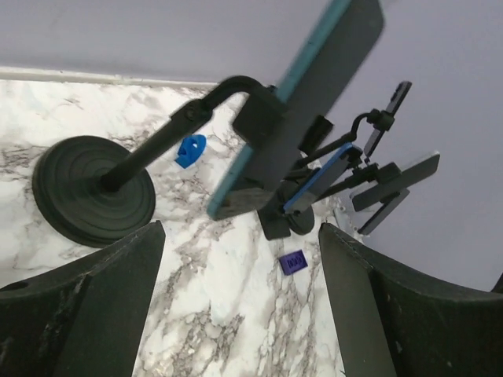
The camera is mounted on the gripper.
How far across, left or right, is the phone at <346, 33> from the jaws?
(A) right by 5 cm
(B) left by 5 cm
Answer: A
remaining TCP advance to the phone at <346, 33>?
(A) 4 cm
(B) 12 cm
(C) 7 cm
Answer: C
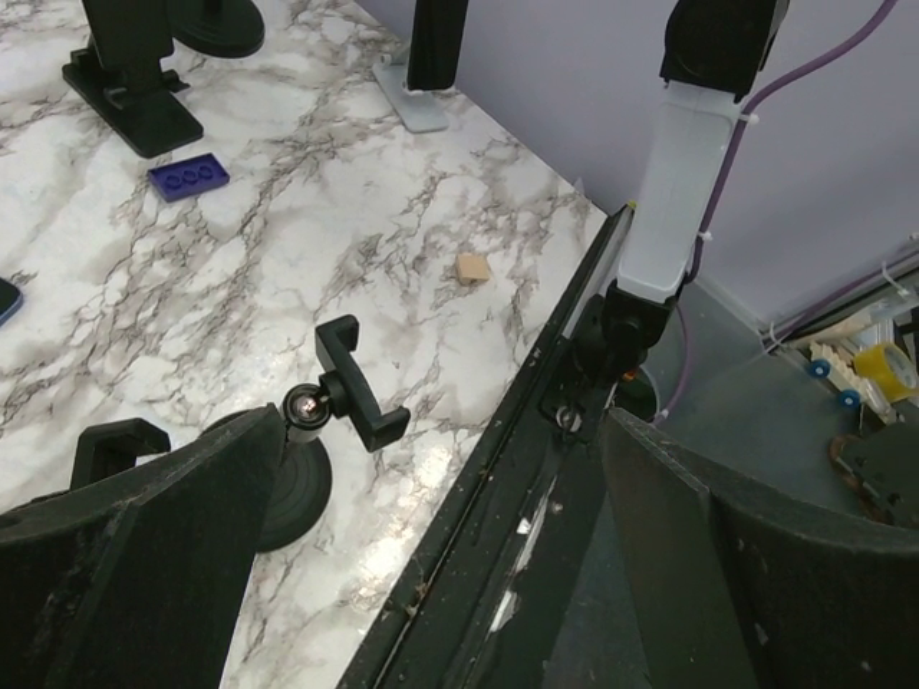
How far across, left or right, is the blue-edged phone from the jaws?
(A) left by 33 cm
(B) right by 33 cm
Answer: A
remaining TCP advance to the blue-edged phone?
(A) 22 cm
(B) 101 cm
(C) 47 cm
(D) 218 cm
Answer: A
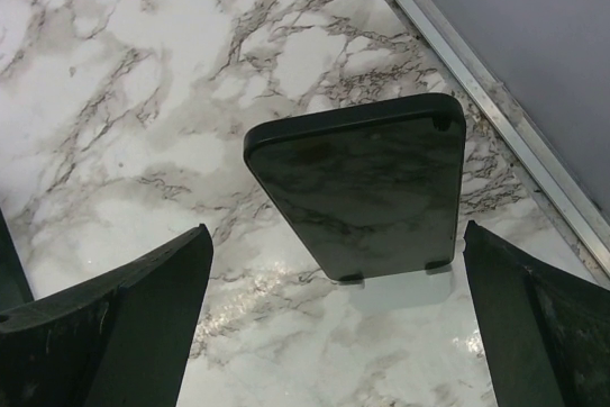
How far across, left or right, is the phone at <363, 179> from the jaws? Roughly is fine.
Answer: right by 1 cm
